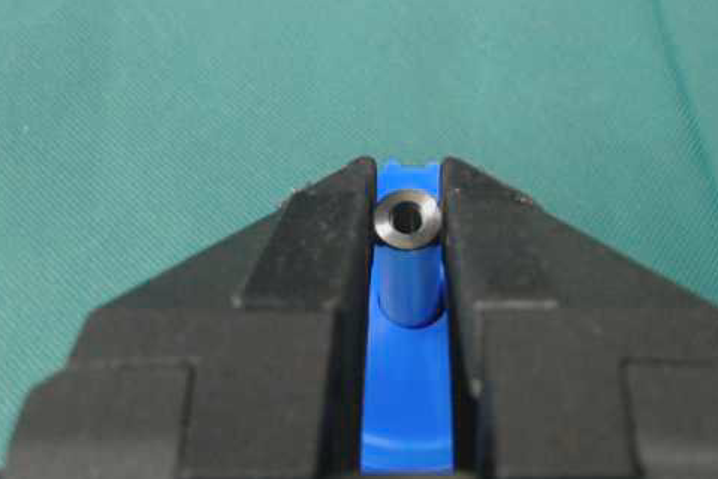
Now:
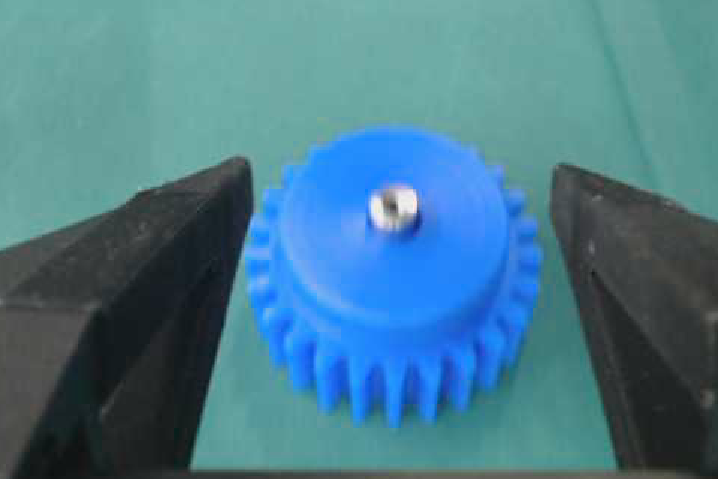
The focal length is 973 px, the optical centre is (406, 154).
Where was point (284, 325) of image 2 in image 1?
hidden
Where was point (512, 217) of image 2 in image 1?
hidden
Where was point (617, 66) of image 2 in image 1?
[680, 77]
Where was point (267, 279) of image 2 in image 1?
hidden
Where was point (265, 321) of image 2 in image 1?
hidden
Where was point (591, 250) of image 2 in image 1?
on the gripper
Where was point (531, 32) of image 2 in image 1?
[578, 29]
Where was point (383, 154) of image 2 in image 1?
hidden
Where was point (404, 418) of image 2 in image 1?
out of view
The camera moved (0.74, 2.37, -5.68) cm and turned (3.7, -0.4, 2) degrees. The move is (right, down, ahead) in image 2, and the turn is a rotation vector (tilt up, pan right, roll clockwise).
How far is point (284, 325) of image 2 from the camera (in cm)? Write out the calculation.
Same point in image 1: hidden, so can't triangulate
Depth by eye ≈ 25.0 cm
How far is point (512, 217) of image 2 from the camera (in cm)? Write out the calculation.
Same point in image 1: hidden, so can't triangulate
Depth by eye ≈ 26.6 cm
